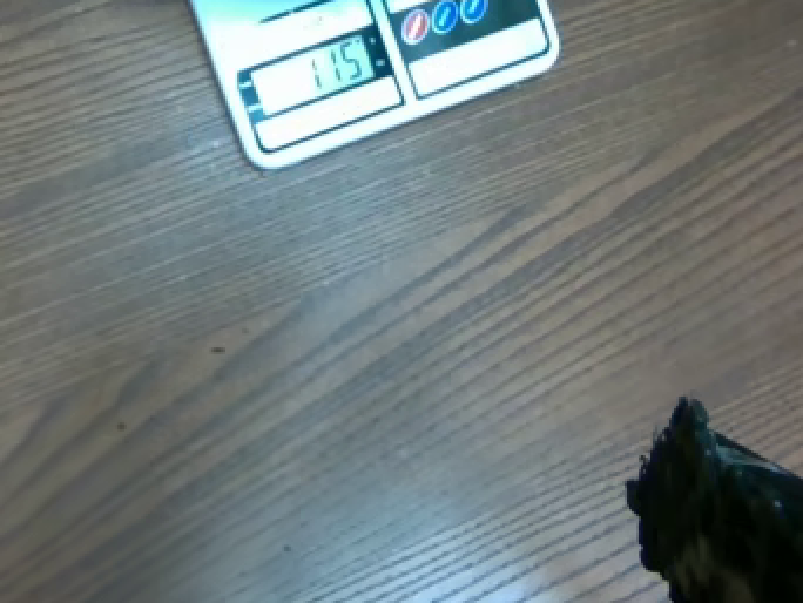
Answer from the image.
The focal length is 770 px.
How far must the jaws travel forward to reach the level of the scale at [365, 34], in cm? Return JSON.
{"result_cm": 26.4}
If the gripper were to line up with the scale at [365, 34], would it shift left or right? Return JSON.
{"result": "right"}
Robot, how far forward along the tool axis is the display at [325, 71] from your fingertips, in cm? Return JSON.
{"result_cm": 25.5}
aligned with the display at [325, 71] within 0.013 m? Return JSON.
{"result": false}
